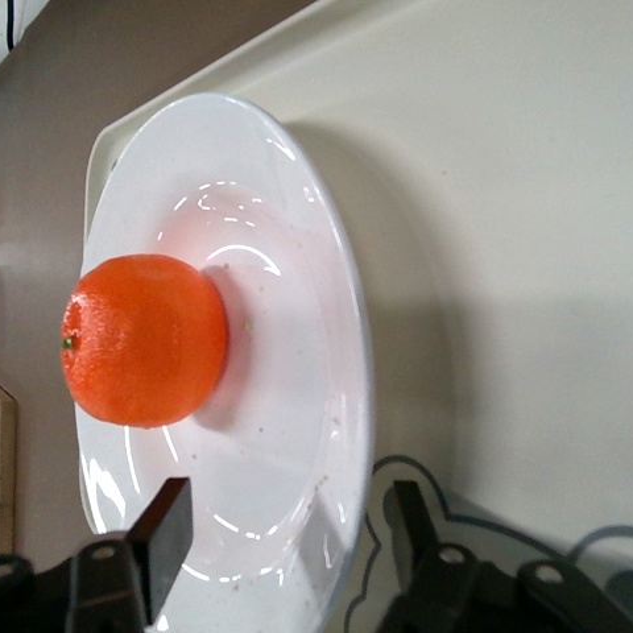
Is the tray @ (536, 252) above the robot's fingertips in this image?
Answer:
Yes.
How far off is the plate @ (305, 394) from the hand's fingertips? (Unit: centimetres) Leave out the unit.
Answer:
3.7
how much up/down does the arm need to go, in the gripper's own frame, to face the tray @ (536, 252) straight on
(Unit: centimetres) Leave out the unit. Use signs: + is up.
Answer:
8.0
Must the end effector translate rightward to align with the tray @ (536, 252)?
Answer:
Yes.
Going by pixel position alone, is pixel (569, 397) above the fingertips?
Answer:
Yes.
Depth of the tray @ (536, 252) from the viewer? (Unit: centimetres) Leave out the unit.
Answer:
12.7
